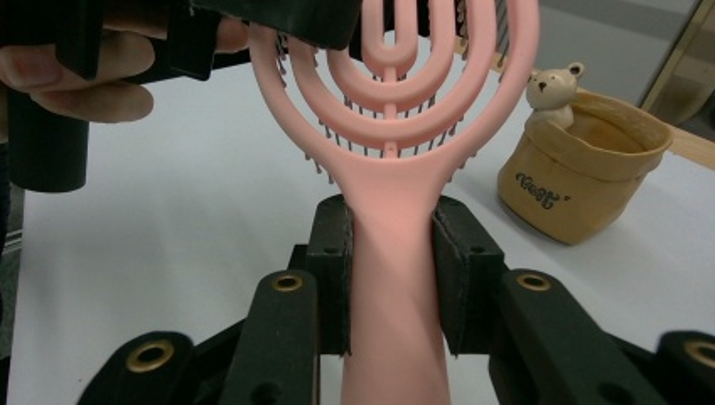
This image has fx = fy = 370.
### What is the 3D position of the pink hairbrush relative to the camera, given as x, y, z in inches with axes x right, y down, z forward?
0.3, -0.2, 3.1

